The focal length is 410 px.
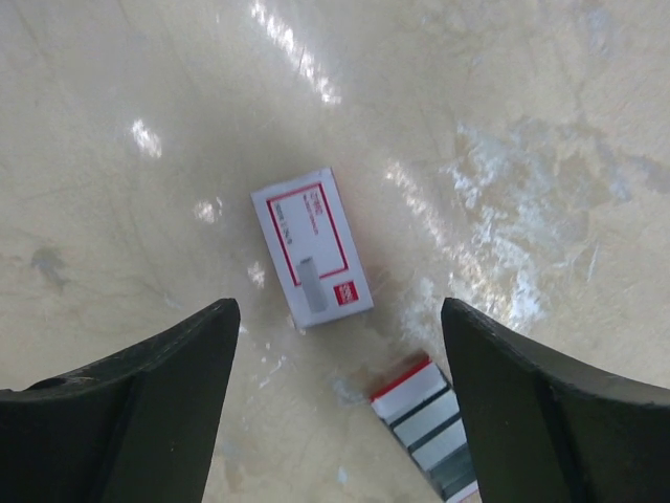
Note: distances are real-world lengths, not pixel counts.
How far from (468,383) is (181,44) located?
0.190m

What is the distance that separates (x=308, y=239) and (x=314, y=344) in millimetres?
55

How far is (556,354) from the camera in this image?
0.303ft

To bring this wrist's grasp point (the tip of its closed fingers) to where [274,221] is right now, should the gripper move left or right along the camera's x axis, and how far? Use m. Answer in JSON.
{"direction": "left", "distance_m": 0.030}

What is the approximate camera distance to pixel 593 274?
0.205 m

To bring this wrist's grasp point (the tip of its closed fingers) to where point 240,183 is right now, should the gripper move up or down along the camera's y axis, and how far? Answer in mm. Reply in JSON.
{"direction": "up", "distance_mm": 54}

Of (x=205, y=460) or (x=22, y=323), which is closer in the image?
(x=205, y=460)

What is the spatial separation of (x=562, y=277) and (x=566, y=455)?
15.7 cm

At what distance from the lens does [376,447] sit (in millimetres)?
216

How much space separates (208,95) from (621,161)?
0.658ft

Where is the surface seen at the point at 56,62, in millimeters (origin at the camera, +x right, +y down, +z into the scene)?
(-135, -92, 191)

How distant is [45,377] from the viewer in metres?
0.211

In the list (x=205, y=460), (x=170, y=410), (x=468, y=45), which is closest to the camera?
(x=170, y=410)

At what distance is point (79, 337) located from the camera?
20.8 cm

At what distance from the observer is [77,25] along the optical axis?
0.189m

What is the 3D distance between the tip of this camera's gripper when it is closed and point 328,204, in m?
0.059

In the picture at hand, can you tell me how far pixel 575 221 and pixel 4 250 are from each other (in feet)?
0.929

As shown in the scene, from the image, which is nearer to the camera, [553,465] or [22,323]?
[553,465]

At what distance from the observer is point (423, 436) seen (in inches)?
8.17

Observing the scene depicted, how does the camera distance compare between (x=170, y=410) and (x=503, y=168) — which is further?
(x=503, y=168)

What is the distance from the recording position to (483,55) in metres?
0.191

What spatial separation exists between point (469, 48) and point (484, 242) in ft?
0.300

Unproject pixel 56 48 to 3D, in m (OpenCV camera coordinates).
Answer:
(-0.134, -0.098, 0.190)

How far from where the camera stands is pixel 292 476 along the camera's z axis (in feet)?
0.717

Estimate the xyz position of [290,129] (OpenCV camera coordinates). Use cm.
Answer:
(-2.5, -6.1, 19.5)

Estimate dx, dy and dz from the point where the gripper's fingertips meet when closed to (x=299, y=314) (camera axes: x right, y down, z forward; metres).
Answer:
(-0.019, 0.009, 0.046)

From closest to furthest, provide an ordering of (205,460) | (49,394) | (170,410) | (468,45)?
(49,394) → (170,410) → (205,460) → (468,45)
